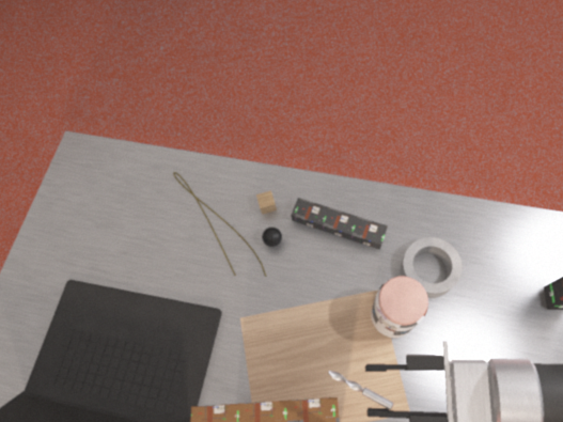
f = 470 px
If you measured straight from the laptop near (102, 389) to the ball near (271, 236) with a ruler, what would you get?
441mm
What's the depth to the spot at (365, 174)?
2020mm
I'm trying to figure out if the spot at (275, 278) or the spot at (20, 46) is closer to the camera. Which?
the spot at (275, 278)
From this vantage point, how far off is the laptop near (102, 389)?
910mm
